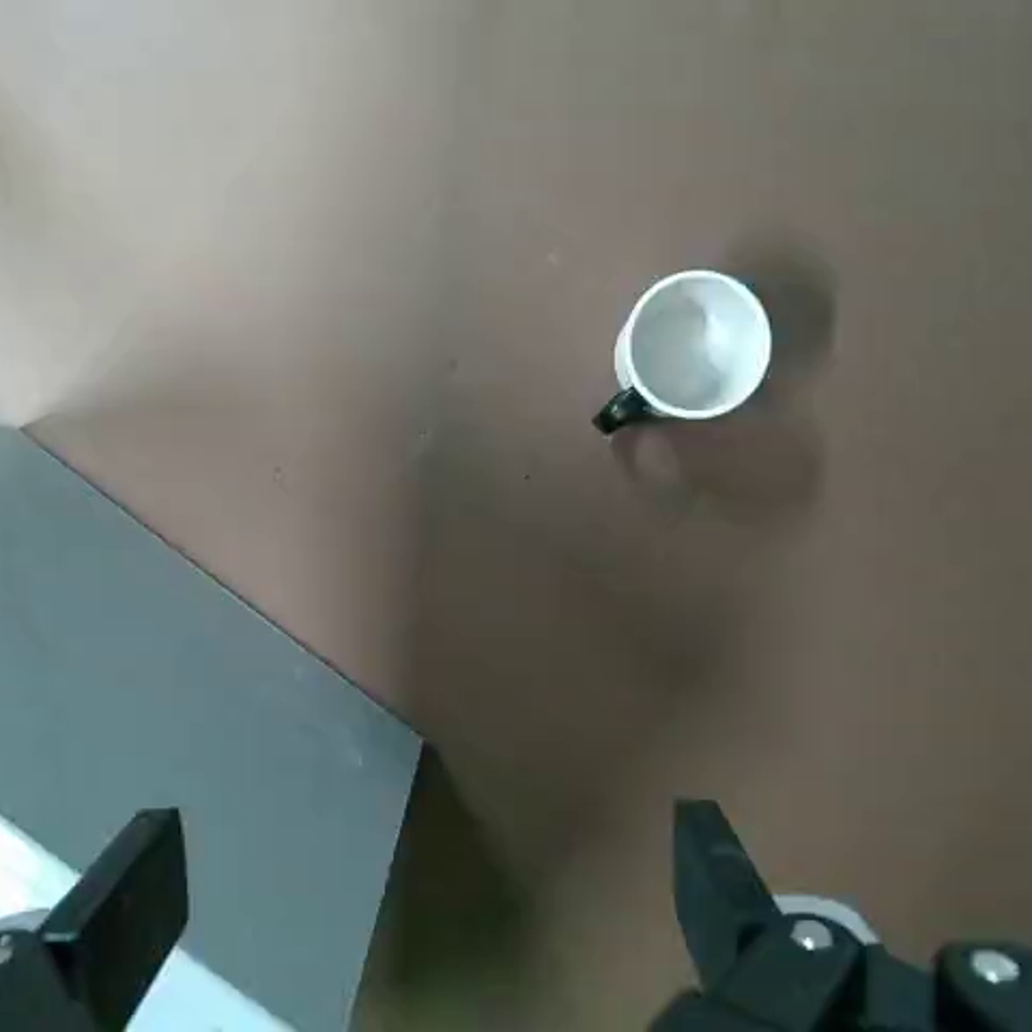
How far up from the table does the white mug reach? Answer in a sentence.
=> I'd say 3.4 inches.
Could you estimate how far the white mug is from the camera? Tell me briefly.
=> Close to 24.1 inches.
